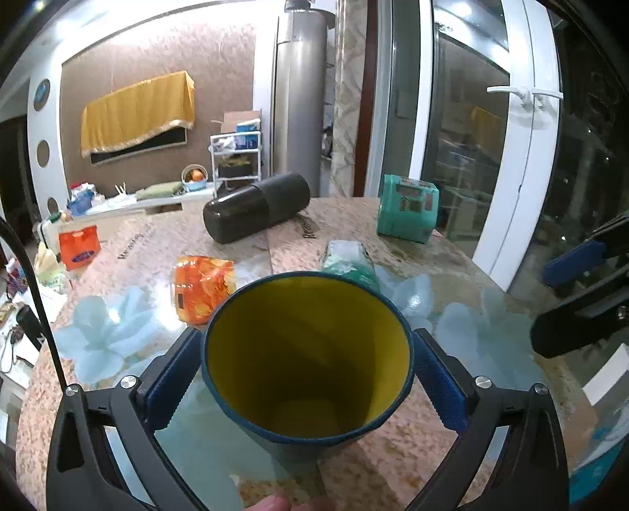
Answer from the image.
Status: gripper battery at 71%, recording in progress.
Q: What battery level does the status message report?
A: The status message reports a battery level of 71%.
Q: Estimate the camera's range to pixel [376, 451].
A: roughly 0.13 m
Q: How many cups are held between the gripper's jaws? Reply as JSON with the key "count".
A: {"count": 1}
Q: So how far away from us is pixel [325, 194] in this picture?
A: roughly 1.79 m
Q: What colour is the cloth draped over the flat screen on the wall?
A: The cloth is golden yellow.
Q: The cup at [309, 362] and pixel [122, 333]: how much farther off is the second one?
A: roughly 0.06 m
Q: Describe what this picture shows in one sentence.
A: A gripper holds a cup with a yellow inside over a floral-patterned table with a black cylinder and a few small packages on it, in a room with a cloth-draped screen and a white-framed glass door.
